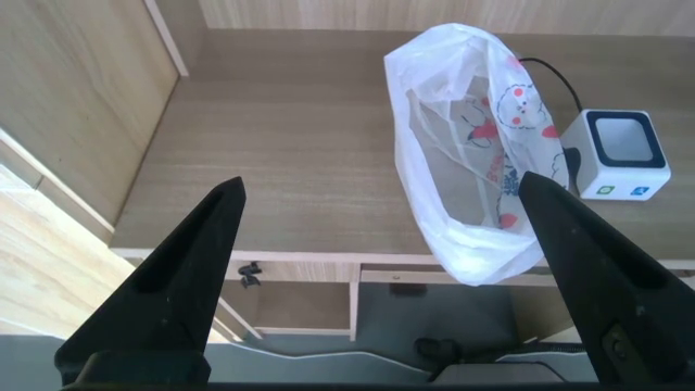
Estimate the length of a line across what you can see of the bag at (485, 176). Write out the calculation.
Actual size ≈ 33.9 cm
Edges: (431, 28), (521, 271)
Size in pixels = sqrt((521 - 431)^2 + (271 - 28)^2) = 259 px
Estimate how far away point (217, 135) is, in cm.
55.6
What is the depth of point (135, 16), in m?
0.504
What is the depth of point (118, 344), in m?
0.069
